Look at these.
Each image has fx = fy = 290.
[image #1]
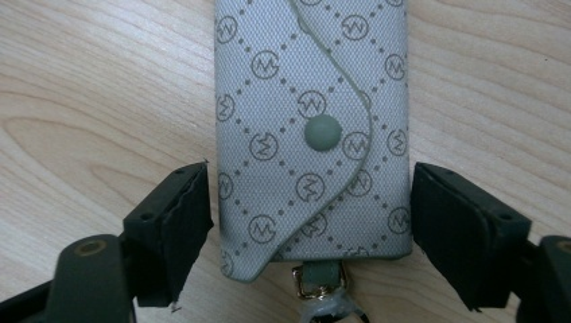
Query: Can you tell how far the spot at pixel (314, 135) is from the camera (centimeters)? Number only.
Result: 8.6
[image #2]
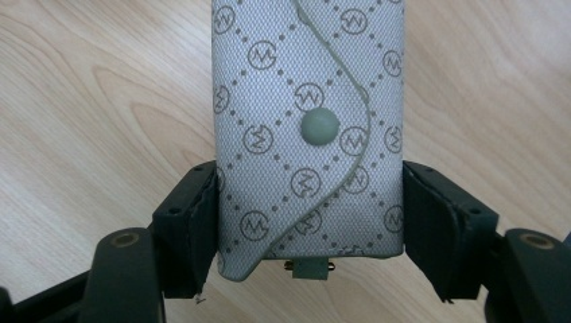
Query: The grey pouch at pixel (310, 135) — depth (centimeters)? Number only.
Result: 8.2
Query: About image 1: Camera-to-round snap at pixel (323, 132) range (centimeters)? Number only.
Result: 8.6
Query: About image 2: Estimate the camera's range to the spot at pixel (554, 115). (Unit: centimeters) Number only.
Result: 20.5
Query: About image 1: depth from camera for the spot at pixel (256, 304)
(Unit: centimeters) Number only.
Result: 11.2
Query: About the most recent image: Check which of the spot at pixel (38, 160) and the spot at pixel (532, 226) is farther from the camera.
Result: spot at pixel (532, 226)
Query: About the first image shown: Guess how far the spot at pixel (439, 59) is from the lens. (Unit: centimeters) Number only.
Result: 11.1
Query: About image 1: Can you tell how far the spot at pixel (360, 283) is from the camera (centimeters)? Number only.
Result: 11.1
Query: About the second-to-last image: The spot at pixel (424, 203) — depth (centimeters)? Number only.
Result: 8.2
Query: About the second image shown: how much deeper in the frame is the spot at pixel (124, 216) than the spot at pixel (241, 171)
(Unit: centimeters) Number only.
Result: 7.9
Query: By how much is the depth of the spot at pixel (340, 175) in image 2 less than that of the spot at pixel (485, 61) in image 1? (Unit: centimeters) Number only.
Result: 2.7
